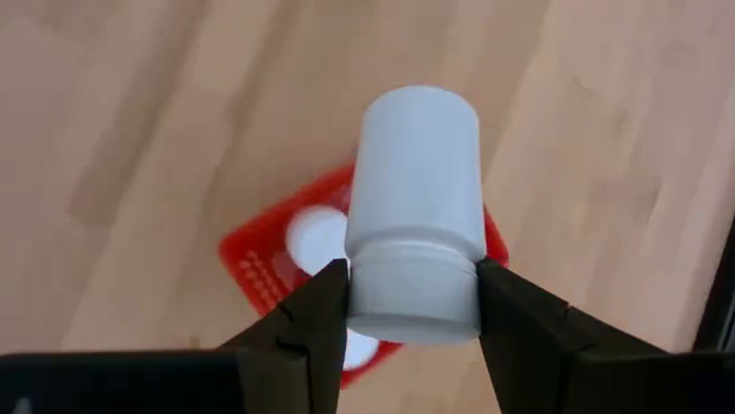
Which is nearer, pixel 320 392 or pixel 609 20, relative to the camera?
pixel 320 392

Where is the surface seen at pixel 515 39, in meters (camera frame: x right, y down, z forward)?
(0.124, -0.141, 0.315)

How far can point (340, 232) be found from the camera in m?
0.200

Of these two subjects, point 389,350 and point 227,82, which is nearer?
point 389,350

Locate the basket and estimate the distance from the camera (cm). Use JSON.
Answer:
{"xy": [259, 272], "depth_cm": 21.7}

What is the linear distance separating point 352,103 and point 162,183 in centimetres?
13.9

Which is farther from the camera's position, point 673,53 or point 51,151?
point 673,53

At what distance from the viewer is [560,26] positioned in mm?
328

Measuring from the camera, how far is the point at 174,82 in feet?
0.796

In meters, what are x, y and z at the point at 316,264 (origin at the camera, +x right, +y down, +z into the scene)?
(-0.027, 0.030, 0.196)

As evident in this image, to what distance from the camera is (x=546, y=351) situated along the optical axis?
0.064 metres

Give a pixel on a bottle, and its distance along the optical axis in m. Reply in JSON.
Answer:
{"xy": [412, 213], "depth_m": 0.093}

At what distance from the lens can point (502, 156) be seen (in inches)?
12.36

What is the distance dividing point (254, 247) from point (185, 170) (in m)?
0.079

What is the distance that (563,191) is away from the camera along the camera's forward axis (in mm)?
332

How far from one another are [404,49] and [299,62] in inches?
3.19

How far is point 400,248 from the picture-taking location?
0.089 m

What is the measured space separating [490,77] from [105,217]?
297mm

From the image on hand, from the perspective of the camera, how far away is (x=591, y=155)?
34.1 centimetres
